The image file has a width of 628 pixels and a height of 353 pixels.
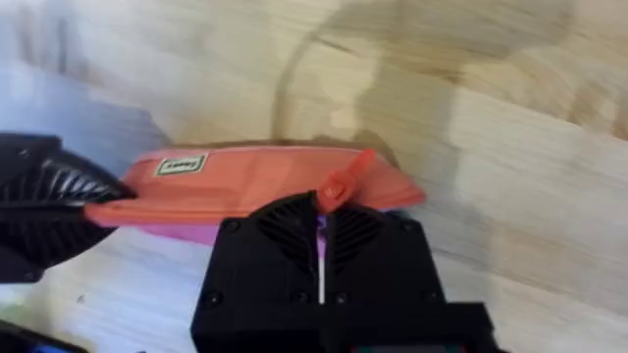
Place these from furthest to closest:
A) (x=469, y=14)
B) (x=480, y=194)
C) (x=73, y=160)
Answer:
1. (x=480, y=194)
2. (x=469, y=14)
3. (x=73, y=160)

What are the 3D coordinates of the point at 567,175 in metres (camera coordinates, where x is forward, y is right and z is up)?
(0.280, 0.194, -0.003)

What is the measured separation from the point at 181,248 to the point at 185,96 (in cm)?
14.3

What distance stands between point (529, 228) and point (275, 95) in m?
0.235

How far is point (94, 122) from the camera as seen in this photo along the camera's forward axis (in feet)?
1.011

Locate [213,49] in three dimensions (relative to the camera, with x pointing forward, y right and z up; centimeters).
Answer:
(28.0, -8.2, 9.5)

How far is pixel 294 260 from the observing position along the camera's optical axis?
147mm

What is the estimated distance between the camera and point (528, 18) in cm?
25.0

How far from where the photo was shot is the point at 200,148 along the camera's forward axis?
1.002ft

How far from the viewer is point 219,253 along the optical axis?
0.490ft

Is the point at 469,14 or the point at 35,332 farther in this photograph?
the point at 35,332

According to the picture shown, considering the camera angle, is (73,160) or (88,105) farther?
(88,105)

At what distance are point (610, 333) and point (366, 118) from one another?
291 millimetres

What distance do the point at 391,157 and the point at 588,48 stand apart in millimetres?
156

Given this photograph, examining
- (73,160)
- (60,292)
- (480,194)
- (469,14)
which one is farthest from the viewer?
(60,292)

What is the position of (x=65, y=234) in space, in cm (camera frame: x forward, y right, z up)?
(22.7, -16.0, -4.0)

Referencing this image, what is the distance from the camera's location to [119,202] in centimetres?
23.3

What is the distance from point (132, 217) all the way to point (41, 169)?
5.7cm

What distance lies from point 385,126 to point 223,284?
0.190 metres

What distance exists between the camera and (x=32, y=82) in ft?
0.994

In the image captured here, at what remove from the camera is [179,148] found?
30.7cm

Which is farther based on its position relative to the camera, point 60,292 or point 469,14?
point 60,292

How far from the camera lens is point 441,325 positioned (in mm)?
105
